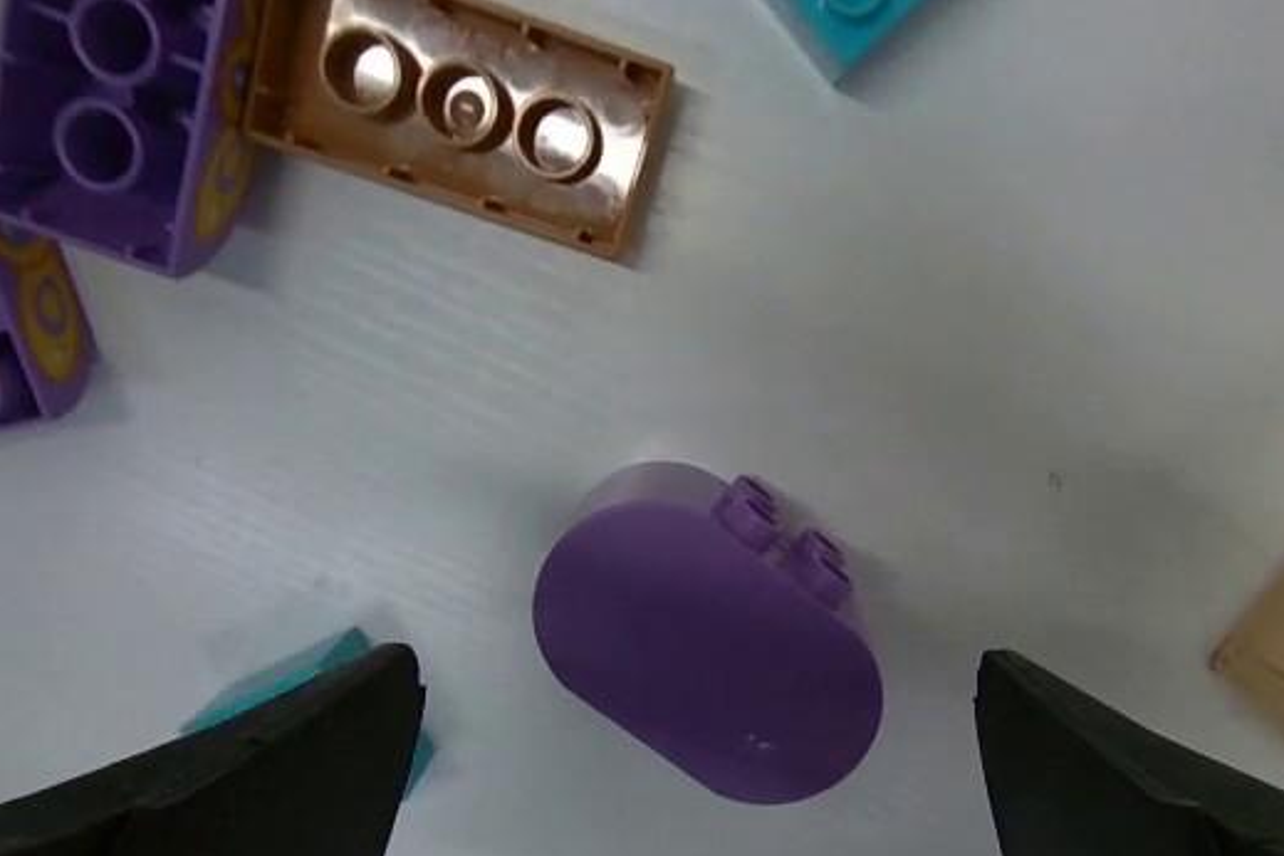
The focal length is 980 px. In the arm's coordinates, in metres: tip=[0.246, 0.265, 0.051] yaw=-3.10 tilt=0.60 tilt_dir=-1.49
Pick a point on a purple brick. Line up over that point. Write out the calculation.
Purple brick: at (119, 154)
Spot straight below the gripper: (698, 647)
Gap right in the picture ≈ -0.093 m
Gap up in the picture ≈ 0.077 m
Picture right, in the arm's axes = (cos(yaw), sin(yaw)) = (cos(-3.10), sin(-3.10)) = (-0.999, -0.042)
Picture up, in the arm's axes = (-sin(yaw), cos(yaw)) = (0.042, -0.999)
Move = gap right × picture right + gap up × picture up = -0.093 × (-0.999, -0.042) + 0.077 × (0.042, -0.999) = (0.096, -0.073) m
Goal = tip + move = (0.246, 0.265) + (0.096, -0.073) = (0.342, 0.192) m
Distance to move = √(0.096² + (-0.073)²) = 0.121 m
Lined up already (within 0.02 m)? 0.121 ≥ 0.02, so no
